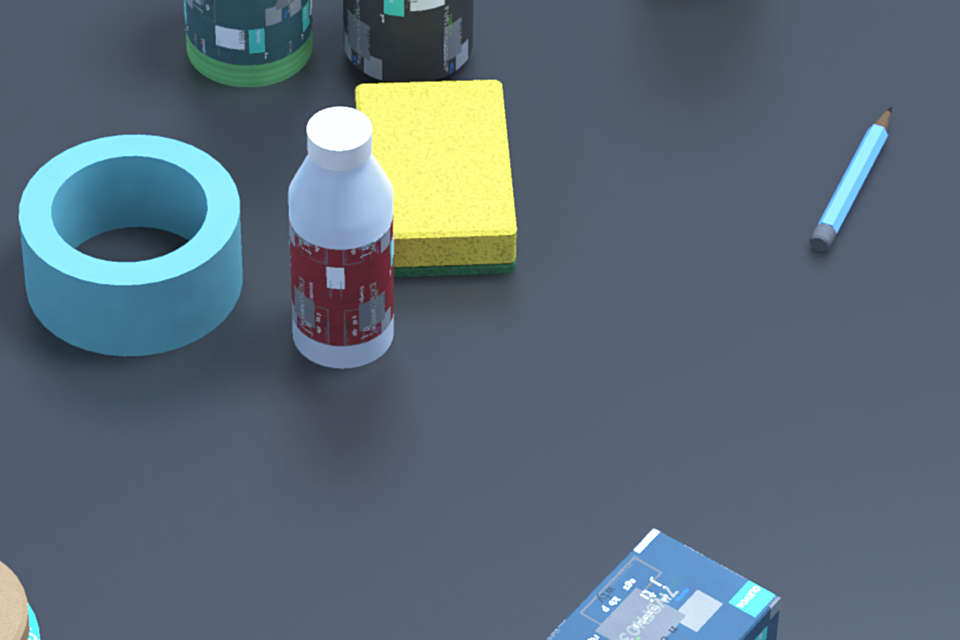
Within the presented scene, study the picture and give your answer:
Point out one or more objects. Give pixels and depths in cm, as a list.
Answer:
- bottle [341, 244]: 176.4 cm
- sponge [445, 175]: 187.8 cm

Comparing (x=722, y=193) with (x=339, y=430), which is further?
(x=722, y=193)

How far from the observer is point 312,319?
1.805 m

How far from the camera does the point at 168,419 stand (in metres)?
1.797

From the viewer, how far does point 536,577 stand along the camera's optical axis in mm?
1729

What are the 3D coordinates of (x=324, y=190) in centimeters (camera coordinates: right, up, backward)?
(-7.2, 6.0, -175.2)

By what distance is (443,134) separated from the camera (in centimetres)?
190.0

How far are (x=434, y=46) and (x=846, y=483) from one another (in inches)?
13.41

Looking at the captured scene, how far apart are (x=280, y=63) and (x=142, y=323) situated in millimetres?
211

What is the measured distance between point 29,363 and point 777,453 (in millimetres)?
362

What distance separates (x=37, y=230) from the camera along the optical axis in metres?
1.819

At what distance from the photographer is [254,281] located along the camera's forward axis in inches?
73.40

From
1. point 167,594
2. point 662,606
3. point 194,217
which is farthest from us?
point 194,217

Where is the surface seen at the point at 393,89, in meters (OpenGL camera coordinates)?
(-0.044, 0.117, -1.923)

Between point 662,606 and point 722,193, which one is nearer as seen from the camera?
point 662,606

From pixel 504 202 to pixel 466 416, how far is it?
4.86 inches

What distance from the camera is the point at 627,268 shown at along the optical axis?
187.4cm

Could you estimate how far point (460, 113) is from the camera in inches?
75.24
